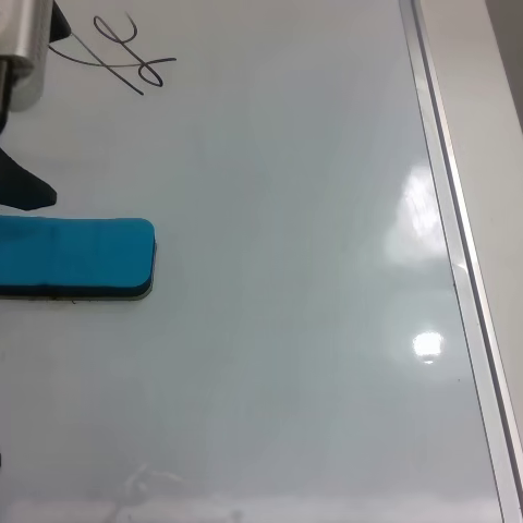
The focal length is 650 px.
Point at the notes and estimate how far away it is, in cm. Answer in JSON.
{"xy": [124, 53], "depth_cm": 51.3}
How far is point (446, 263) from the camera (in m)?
0.421
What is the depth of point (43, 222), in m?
0.385
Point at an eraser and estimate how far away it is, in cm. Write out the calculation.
Position in the image: (56, 255)
Opposite edges: (54, 299), (56, 218)
Size in the image = sqrt((56 - 54)**2 + (299 - 218)**2) = 81 px
Real size ~ 4.7 cm
Depth = focal length * real size / size in the image = 650 * 4.7 / 81 = 37.7 cm
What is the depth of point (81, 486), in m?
0.327
